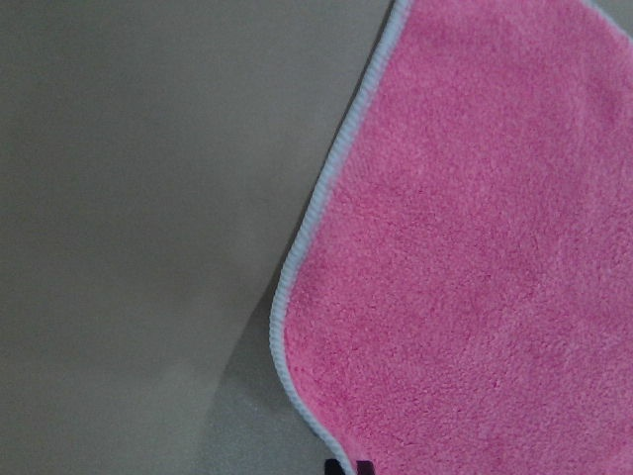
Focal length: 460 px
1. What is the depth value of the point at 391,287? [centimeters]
Depth: 20.7cm.
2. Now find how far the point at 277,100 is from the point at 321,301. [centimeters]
8.7cm
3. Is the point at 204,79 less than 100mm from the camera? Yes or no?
No.
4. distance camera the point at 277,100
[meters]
I'd estimate 0.190m.
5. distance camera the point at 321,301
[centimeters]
Close to 20.1cm.
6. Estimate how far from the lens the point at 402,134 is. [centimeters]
20.4cm or so.
